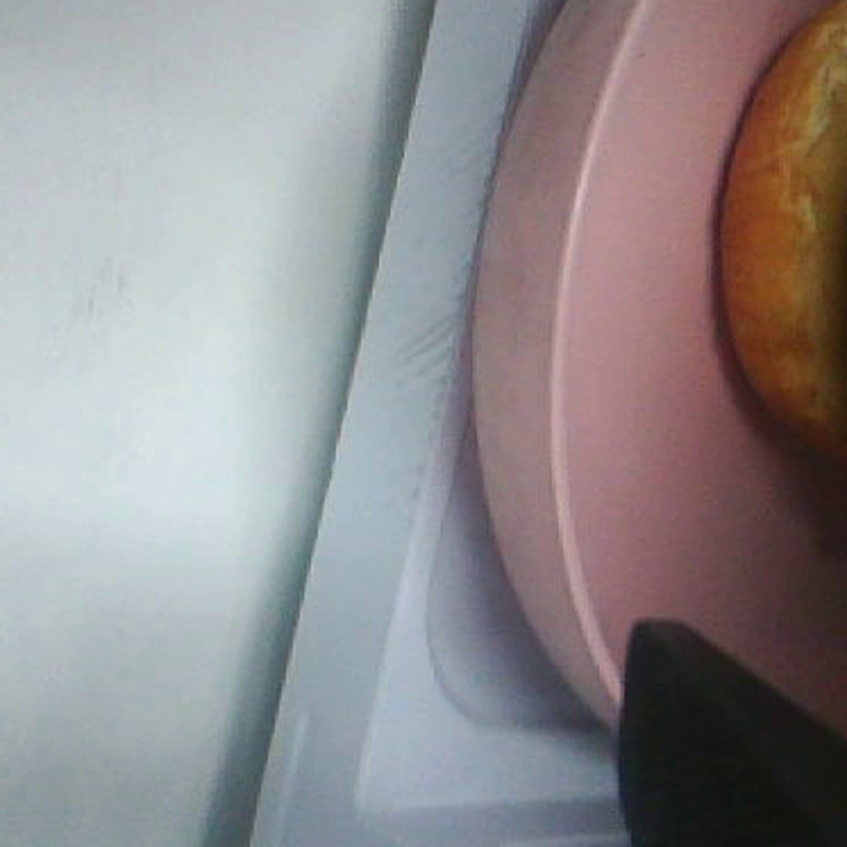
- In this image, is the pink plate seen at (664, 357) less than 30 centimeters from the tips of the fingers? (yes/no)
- yes
